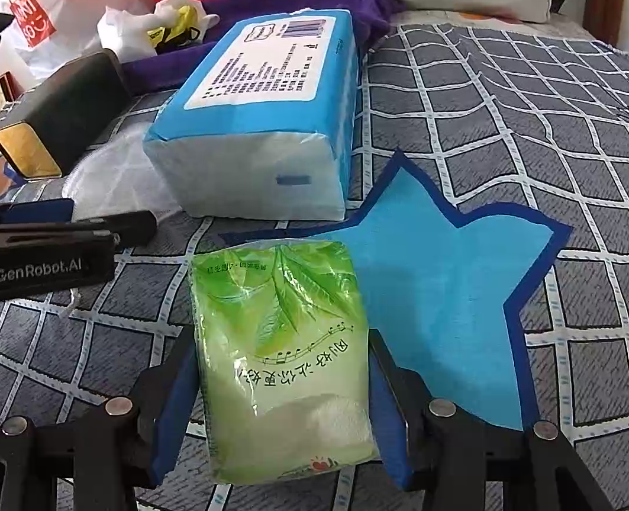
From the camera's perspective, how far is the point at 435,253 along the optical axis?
0.152m

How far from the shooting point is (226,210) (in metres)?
0.180

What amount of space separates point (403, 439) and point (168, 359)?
0.063m

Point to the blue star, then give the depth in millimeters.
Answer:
[445, 291], 139 millimeters

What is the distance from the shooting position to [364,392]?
100 mm

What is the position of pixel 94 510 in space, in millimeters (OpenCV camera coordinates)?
(-35, 44, 42)

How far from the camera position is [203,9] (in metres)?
0.387

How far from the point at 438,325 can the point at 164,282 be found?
0.405 feet

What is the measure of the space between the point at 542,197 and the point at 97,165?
0.973 feet

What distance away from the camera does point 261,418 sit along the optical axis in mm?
93

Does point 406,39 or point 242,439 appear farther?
point 406,39

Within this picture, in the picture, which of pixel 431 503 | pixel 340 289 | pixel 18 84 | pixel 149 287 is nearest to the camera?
pixel 431 503

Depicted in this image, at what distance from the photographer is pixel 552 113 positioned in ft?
0.662

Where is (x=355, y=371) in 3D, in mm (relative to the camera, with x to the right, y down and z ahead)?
(12, 34, 102)

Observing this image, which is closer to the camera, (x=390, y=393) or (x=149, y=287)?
(x=390, y=393)

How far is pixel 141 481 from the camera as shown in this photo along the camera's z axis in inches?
2.31

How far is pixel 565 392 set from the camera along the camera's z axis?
0.108 m

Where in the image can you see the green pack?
[280, 356]
